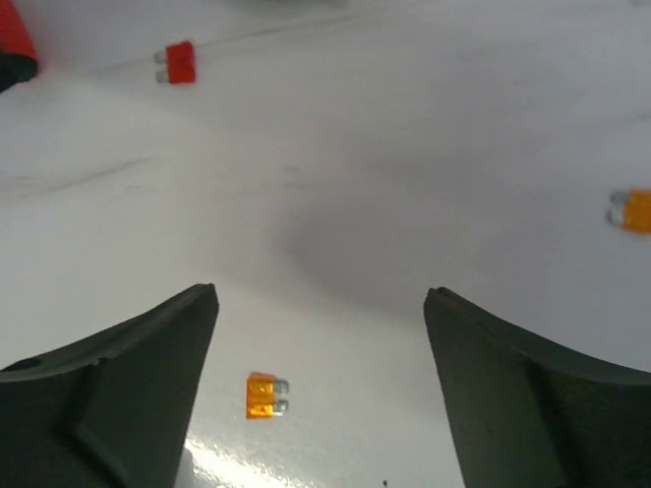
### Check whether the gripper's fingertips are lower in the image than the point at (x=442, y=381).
No.

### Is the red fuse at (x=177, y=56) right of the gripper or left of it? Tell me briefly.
Looks like left.

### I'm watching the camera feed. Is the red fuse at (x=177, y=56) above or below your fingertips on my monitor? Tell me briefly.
In the picture, the red fuse at (x=177, y=56) is above the fingertips.

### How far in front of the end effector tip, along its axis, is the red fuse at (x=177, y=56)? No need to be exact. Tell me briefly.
0.11m along the approach axis.

